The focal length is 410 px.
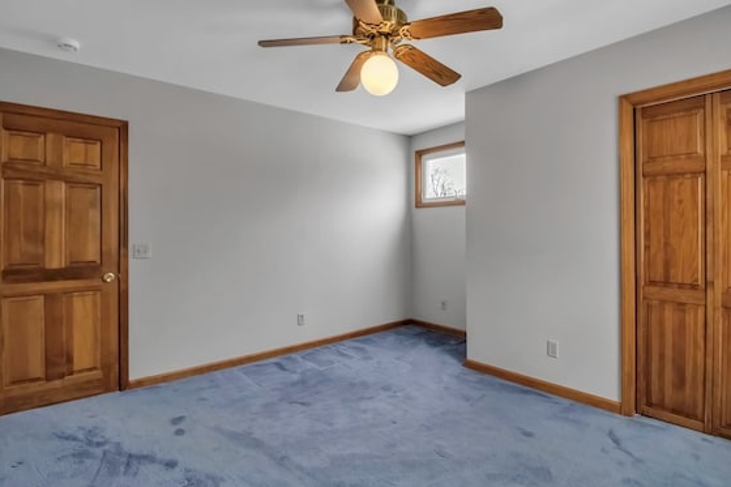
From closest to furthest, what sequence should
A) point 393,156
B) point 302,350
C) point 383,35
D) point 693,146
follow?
point 383,35 < point 693,146 < point 302,350 < point 393,156

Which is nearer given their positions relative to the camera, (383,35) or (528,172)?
(383,35)

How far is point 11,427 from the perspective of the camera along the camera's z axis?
263cm

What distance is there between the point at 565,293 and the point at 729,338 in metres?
0.93

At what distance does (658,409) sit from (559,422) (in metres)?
0.68

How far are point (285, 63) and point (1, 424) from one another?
3091mm

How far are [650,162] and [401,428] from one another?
2399 millimetres

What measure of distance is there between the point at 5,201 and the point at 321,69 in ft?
7.87

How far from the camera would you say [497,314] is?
141 inches

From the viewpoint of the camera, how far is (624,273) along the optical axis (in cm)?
280

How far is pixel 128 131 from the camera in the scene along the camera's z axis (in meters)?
3.26

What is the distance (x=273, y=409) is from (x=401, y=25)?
2.58 meters

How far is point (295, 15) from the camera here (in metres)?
2.36

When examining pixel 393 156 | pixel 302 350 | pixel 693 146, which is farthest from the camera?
pixel 393 156

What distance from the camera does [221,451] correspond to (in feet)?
7.84

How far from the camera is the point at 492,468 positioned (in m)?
2.21

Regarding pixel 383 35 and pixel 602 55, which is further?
pixel 602 55

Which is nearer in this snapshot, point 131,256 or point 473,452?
point 473,452

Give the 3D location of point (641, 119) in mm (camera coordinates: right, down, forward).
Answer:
(1865, -839, 2795)

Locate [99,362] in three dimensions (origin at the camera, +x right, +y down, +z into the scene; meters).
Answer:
(-2.06, 0.92, 3.18)

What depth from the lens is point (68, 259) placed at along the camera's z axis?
9.96ft

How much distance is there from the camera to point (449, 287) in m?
5.01

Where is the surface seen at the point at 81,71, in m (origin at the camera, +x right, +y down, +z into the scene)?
(-2.13, -1.29, 3.04)
